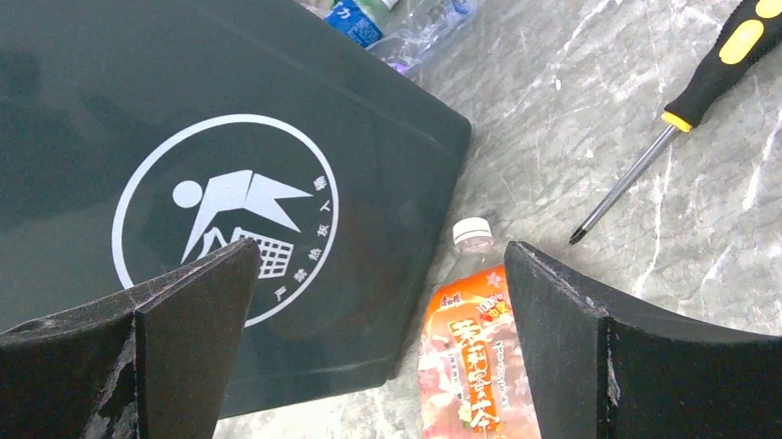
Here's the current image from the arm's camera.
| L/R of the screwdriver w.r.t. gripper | right |
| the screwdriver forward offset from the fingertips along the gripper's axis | 14 cm |
